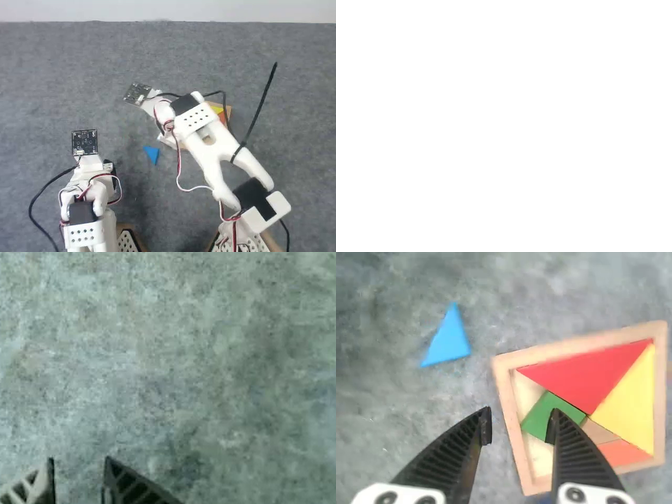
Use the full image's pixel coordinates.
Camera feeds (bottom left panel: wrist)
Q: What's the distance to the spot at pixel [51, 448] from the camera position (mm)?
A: 142 mm.
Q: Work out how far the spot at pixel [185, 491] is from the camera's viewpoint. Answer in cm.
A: 14.5 cm.
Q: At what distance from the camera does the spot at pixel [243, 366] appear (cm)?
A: 15.3 cm.
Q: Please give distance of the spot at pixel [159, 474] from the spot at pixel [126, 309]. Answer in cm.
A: 4.7 cm.
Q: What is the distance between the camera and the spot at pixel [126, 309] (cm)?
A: 15.3 cm.
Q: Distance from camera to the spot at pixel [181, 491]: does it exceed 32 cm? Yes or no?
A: No.
